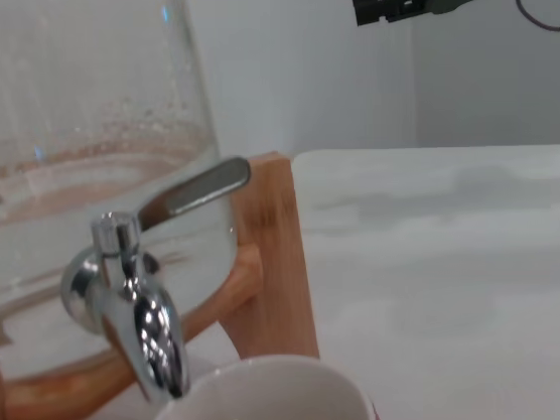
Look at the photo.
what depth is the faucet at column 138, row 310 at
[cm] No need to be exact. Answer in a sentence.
The faucet at column 138, row 310 sits about 19 cm away.
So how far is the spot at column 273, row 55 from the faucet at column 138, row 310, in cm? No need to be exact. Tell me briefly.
65 cm or so.
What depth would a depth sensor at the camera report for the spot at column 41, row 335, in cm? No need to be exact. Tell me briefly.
Estimated at 22 cm.
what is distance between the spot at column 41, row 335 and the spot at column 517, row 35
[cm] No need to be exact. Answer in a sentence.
It's about 108 cm.
